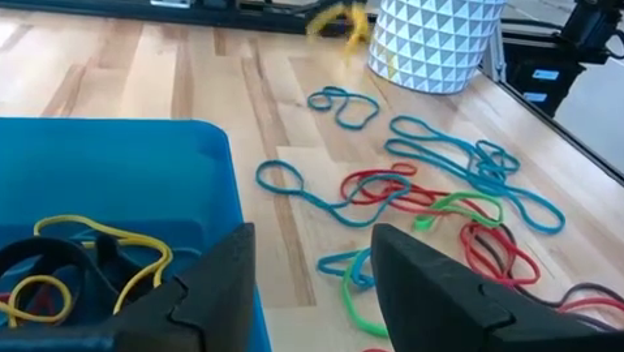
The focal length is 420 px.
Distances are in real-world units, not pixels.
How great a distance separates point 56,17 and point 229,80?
249mm

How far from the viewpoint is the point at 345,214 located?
299 millimetres

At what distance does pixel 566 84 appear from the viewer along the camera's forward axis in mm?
729

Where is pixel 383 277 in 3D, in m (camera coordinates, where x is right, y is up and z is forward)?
(0.016, -0.023, 0.097)

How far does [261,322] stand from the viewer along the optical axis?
5.63 inches

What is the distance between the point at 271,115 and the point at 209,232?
16.7cm

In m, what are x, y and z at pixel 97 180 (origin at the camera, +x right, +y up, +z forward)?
(-0.123, -0.003, 0.230)

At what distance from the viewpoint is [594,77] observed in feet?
10.131

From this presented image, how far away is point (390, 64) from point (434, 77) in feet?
0.170

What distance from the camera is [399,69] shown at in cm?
49.0

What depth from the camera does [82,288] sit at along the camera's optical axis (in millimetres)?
183

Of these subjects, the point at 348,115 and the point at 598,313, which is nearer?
the point at 598,313

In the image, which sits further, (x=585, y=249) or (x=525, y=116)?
(x=525, y=116)

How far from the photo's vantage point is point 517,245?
0.309 metres

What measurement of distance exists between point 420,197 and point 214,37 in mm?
339

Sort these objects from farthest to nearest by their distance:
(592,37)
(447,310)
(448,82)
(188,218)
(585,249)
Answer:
(592,37), (448,82), (585,249), (188,218), (447,310)

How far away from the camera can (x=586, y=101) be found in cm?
270.5

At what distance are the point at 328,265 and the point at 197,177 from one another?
0.095 m

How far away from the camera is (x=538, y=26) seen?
765 mm

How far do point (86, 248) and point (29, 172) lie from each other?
57 mm

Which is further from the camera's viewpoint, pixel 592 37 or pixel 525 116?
pixel 592 37

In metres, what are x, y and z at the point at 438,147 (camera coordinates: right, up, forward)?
(0.115, 0.026, 0.399)

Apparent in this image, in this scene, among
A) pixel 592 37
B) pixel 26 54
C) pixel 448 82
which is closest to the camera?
pixel 26 54
